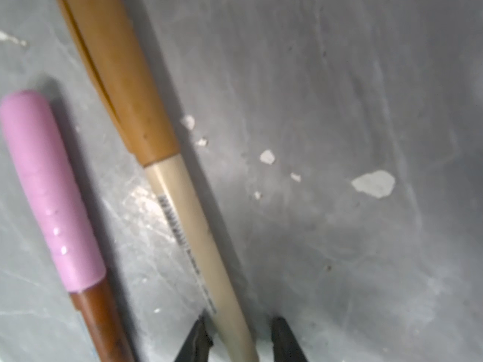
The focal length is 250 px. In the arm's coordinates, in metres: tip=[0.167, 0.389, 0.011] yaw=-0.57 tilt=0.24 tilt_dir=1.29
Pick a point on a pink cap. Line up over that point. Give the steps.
Pink cap: at (50, 190)
Where the gripper would land: (235, 331)
Offset right in the image ≈ -0.056 m
Offset up in the image ≈ 0.053 m
Image right, in the arm's axes = (cos(yaw), sin(yaw)) = (cos(-0.57), sin(-0.57)) = (0.842, -0.540)
Image up, in the arm's axes = (-sin(yaw), cos(yaw)) = (0.540, 0.842)
Move = offset right × image right + offset up × image up = -0.056 × (0.842, -0.540) + 0.053 × (0.540, 0.842) = (-0.019, 0.075) m
New position = tip + move = (0.167, 0.389) + (-0.019, 0.075) = (0.148, 0.464) m
Distance to move = √((-0.019)² + 0.075²) = 0.077 m
Lined up before moving (within 0.02 m)? 0.077 ≥ 0.02, so no
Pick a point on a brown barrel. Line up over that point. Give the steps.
Brown barrel: at (104, 336)
Where the gripper would land: (235, 331)
Offset right in the image ≈ -0.045 m
Offset up in the image ≈ 0.006 m, after correcting for the viewing angle (in raw pixels, the point is below the landing spot)
Image right, in the arm's axes = (cos(yaw), sin(yaw)) = (cos(-0.57), sin(-0.57)) = (0.842, -0.540)
Image up, in the arm's axes = (-sin(yaw), cos(yaw)) = (0.540, 0.842)
Move = offset right × image right + offset up × image up = -0.045 × (0.842, -0.540) + 0.006 × (0.540, 0.842) = (-0.035, 0.029) m
New position = tip + move = (0.167, 0.389) + (-0.035, 0.029) = (0.132, 0.418) m
Distance to move = √((-0.035)² + 0.029²) = 0.045 m
Lined up before moving (within 0.02 m)? 0.045 ≥ 0.02, so no
